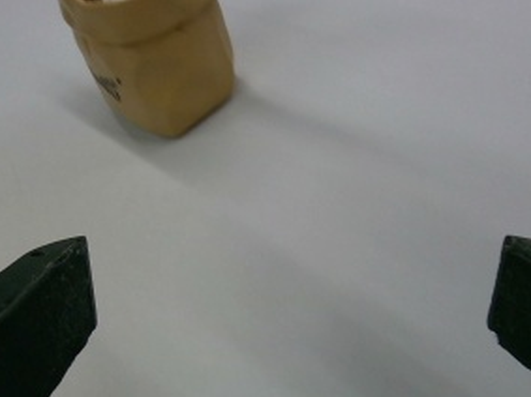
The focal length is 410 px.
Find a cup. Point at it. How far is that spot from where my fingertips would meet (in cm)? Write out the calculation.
Where the fingertips would meet: at (284, 244), depth ≈ 11.2 cm
Cup: at (151, 60), depth ≈ 18.0 cm
Ahead = object depth − fingertip depth = 18.0 − 11.2 = 6.8 cm
Right of the fingertips ≈ -5.4 cm
Down from the fingertips ≈ -7.7 cm
Total distance = √(ahead² + right² + down²) = √(6.8² + (-5.4)² + (-7.7)²) = 11.6 cm
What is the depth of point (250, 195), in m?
0.194
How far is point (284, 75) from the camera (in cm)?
23.8
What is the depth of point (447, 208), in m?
0.173
